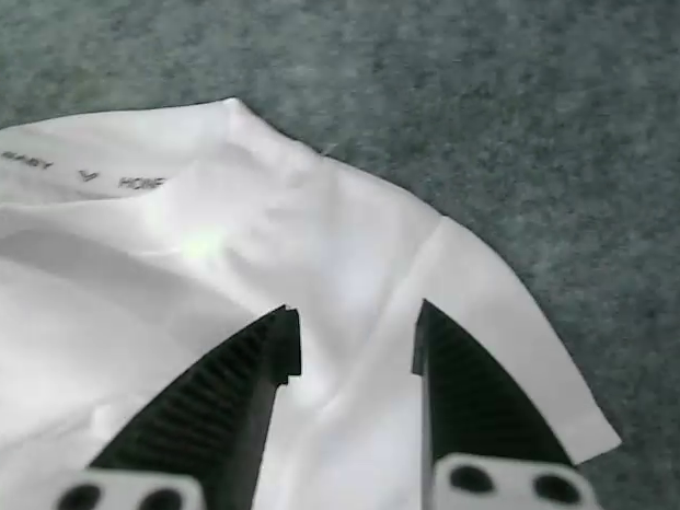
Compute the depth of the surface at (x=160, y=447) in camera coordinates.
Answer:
around 8.5 cm
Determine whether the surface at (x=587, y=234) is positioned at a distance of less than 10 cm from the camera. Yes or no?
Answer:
no
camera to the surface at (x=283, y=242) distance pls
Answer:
around 17.0 cm
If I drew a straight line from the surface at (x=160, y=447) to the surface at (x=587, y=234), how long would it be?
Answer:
around 14.3 cm
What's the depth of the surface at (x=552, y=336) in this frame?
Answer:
around 17.3 cm
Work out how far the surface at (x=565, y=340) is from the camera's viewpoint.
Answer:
around 17.4 cm
